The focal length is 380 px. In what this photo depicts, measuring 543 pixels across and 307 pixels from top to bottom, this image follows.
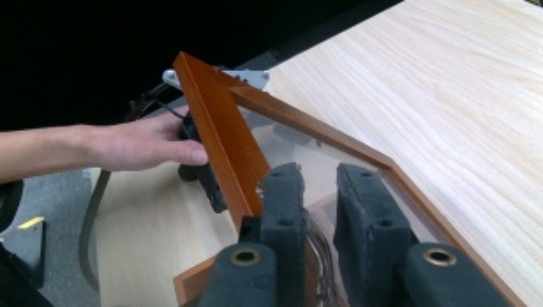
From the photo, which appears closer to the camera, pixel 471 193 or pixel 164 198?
pixel 471 193

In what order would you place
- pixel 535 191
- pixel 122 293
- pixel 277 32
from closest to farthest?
pixel 535 191
pixel 122 293
pixel 277 32

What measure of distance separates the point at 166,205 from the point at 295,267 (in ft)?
1.255

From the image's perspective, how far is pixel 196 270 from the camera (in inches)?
11.86

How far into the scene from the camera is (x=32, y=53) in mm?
776

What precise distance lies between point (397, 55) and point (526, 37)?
146 mm

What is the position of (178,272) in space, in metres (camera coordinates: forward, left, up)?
(0.372, 0.090, -0.116)

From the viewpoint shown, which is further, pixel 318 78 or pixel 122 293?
pixel 318 78

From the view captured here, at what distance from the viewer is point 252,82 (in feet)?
1.117

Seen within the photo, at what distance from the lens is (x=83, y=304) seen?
125.1 cm

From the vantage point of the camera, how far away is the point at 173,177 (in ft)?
1.534

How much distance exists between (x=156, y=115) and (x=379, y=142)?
0.765 feet

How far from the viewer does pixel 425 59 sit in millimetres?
472

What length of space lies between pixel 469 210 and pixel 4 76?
85.5cm

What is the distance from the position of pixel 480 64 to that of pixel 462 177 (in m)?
0.166

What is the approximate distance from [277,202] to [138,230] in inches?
14.80

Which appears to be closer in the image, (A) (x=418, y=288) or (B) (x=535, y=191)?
(A) (x=418, y=288)

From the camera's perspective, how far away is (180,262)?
380mm

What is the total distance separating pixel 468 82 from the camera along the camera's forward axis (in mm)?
424

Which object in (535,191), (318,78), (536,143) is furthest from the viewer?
(318,78)

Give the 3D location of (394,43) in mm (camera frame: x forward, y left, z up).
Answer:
(513, -164, 147)

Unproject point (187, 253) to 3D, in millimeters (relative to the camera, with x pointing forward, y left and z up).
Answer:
(384, 84, -100)

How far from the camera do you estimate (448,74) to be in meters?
0.441
